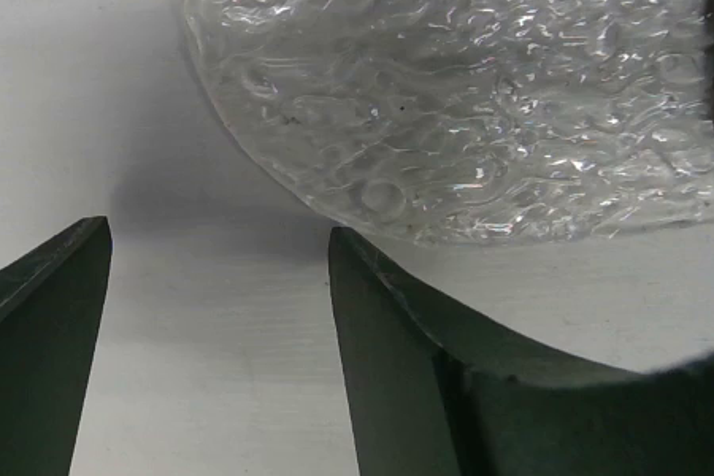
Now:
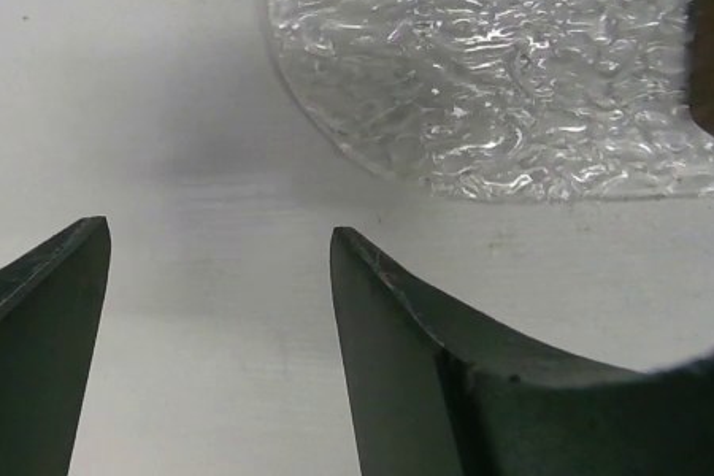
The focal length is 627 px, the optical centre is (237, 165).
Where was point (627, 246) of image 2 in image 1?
[649, 279]
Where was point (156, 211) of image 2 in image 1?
hidden
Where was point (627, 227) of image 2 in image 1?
[647, 259]
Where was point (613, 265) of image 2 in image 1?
[634, 300]
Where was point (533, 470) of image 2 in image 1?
on the gripper
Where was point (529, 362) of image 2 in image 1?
on the gripper
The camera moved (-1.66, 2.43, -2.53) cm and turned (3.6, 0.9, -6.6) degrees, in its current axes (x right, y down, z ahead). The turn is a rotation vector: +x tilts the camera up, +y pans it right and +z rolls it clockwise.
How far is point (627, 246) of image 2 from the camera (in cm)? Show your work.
In image 1: (649, 279)
Lens distortion: small
Corrected for the turn = (649, 279) rotated by (-3.6, -0.9, 6.6) degrees = (623, 365)
Parallax in y = 365 - 246 = 119 px
Pixels from centre = 365 - 165 = 200 px
Depth = (focal length * move down - pixels from centre * move ahead) / parallax = (627 * 2.43 - 200 * (-2.53)) / 119 = (1523.61 - (-506)) / 119 = 2029.61 / 119 = 17.1 cm
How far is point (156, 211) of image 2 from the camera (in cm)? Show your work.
In image 1: hidden, so can't triangulate
Estimated depth: about 19.6 cm
